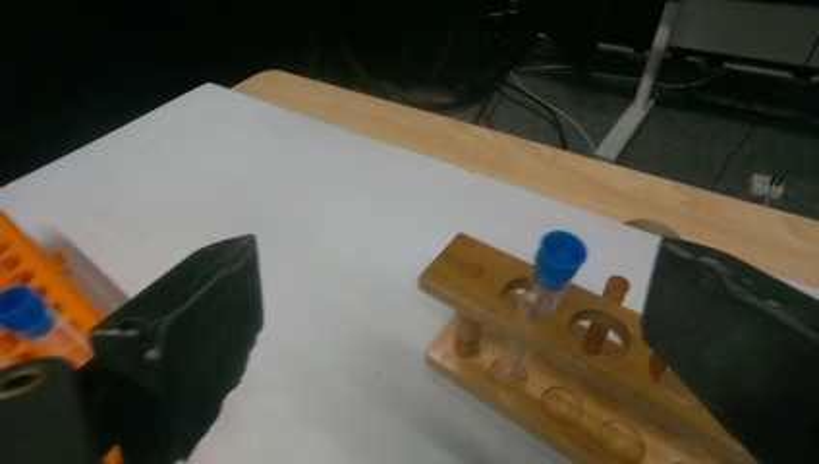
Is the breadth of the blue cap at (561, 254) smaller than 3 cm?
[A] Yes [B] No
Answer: [A] Yes
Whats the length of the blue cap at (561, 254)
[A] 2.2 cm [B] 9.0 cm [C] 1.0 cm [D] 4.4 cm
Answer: [A] 2.2 cm
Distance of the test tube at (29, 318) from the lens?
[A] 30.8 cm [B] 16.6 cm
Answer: [B] 16.6 cm
